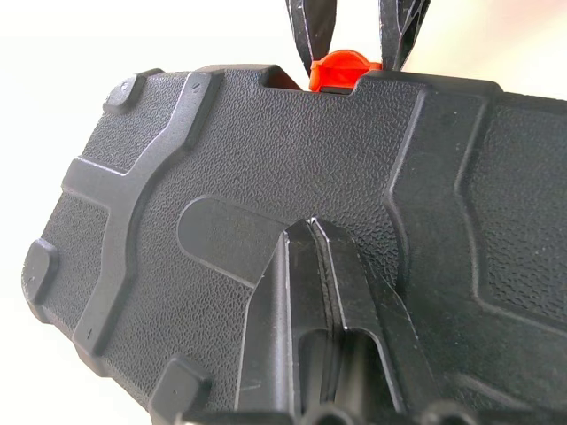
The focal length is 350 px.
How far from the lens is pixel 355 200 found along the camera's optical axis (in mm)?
100

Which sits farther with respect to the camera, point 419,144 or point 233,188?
point 233,188

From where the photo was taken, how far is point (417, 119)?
9.6cm

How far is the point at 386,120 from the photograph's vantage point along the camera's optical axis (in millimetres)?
101

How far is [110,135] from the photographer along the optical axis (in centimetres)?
17.2

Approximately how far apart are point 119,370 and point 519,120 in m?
0.15

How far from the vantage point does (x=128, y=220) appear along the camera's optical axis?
0.463ft

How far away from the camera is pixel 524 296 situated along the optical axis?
81 mm

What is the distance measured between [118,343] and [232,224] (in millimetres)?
65

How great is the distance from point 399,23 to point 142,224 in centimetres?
12.0

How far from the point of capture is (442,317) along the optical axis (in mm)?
85

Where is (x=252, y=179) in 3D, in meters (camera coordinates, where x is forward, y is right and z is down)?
(0.118, -0.010, -0.012)

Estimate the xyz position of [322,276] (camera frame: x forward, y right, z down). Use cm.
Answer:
(7.0, 0.8, 1.3)

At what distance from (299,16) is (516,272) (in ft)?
0.38

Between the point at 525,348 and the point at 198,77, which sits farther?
the point at 198,77

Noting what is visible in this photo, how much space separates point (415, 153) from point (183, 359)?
9.5 centimetres

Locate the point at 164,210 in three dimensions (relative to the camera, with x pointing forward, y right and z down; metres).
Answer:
(0.135, -0.046, -0.001)

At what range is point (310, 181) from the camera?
0.11 meters

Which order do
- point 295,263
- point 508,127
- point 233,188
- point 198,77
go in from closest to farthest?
point 295,263
point 508,127
point 233,188
point 198,77

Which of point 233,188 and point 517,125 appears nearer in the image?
point 517,125

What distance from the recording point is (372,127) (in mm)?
102

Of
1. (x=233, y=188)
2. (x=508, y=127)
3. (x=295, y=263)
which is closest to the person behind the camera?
(x=295, y=263)
